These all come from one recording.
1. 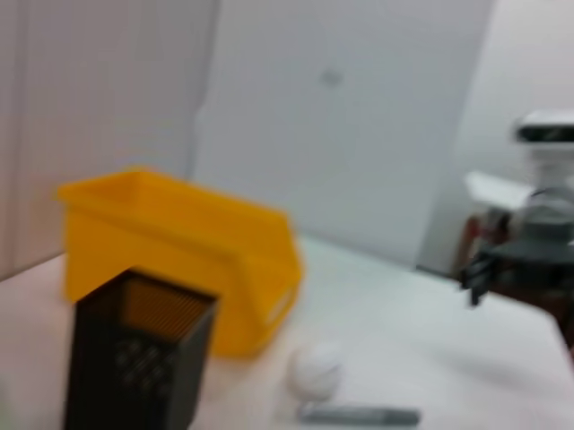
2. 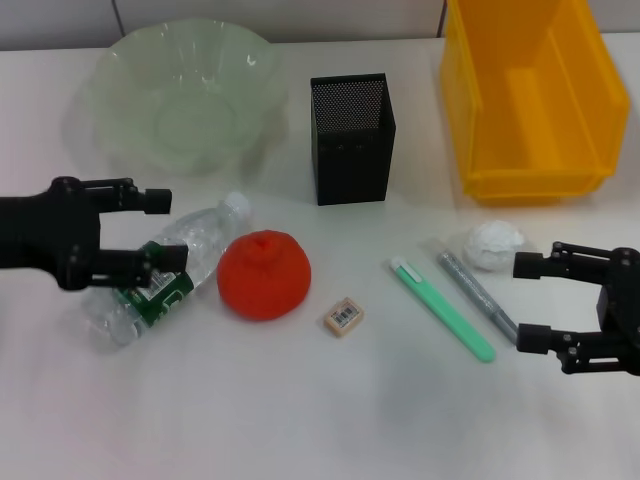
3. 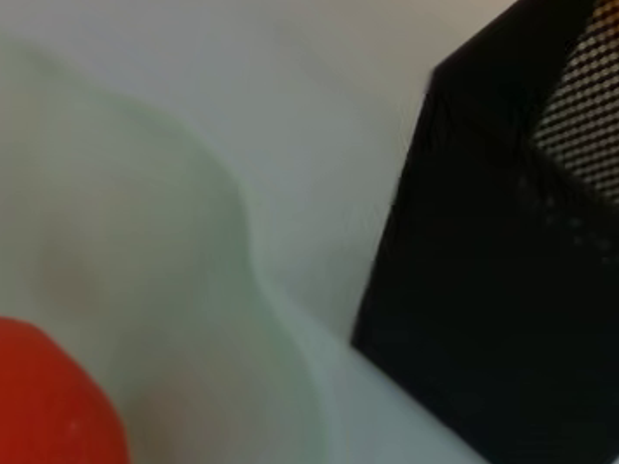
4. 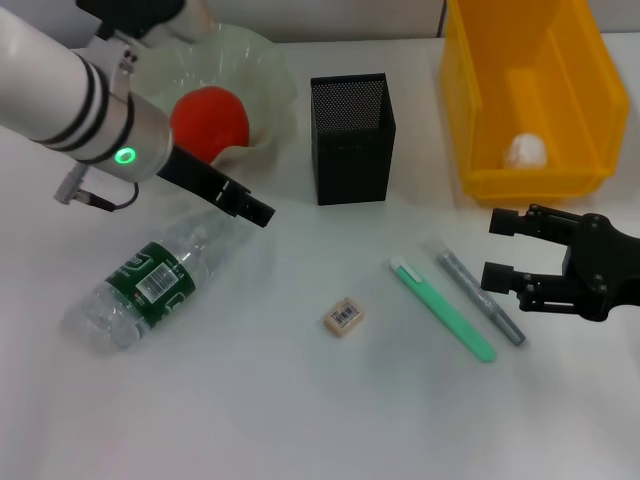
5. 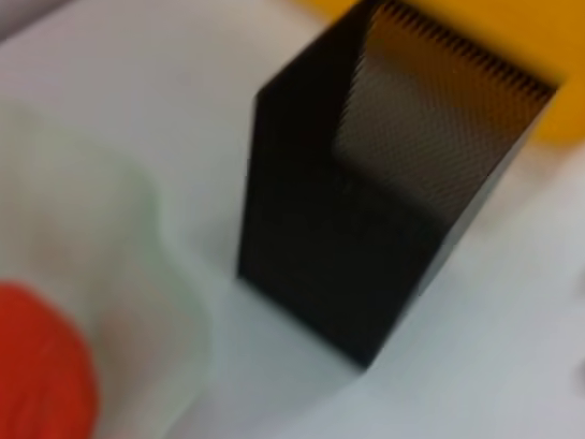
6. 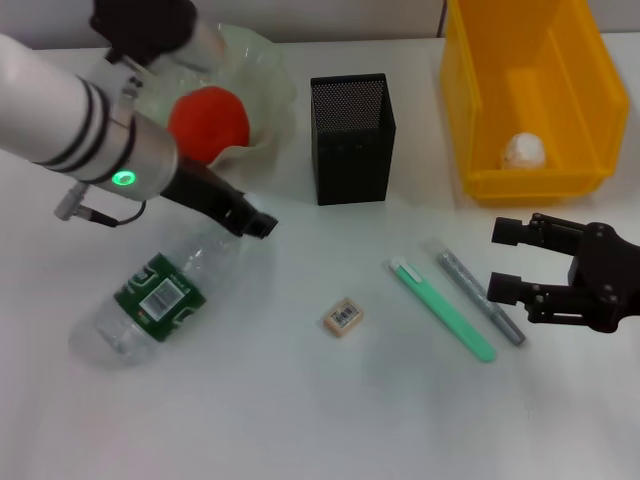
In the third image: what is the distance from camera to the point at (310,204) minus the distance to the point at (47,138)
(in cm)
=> 4.7 cm
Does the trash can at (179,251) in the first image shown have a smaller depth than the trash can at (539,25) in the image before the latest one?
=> no
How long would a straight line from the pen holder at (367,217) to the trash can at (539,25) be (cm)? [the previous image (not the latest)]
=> 15.1 cm
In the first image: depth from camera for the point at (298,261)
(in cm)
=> 59.0 cm
